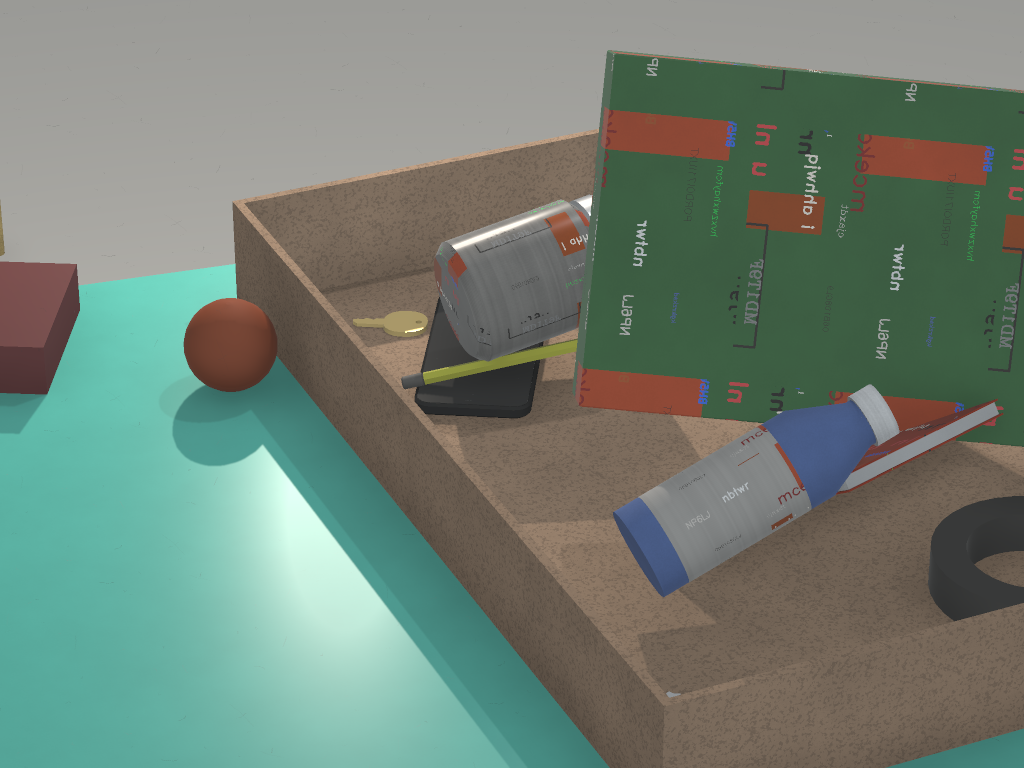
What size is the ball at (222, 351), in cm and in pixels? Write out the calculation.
True size ≈ 5.6 cm
Endpoints: (197, 377), (263, 311)
Size in the image = sqrt((263 - 197)^2 + (377 - 311)^2) = 93 px
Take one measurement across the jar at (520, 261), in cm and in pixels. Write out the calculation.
True size ≈ 7.6 cm
Endpoints: (505, 219), (548, 338)
Size in the image = sqrt((548 - 505)^2 + (338 - 219)^2) = 127 px
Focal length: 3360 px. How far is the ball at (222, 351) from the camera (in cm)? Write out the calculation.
Distance = focal length * true size / size in the image = 3360 * 5.6 / 93 = 202.3 cm
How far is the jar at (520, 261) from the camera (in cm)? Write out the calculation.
Distance = focal length * true size / size in the image = 3360 * 7.6 / 127 = 201.1 cm
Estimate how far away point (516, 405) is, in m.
2.00
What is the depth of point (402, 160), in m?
3.92
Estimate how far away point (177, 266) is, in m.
3.69
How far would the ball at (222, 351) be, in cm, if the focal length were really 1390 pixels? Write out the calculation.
Distance = focal length * true size / size in the image = 1390 * 5.6 / 93 = 83.7 cm
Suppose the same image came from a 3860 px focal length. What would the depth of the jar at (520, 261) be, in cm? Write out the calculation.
Distance = focal length * true size / size in the image = 3860 * 7.6 / 127 = 231.0 cm
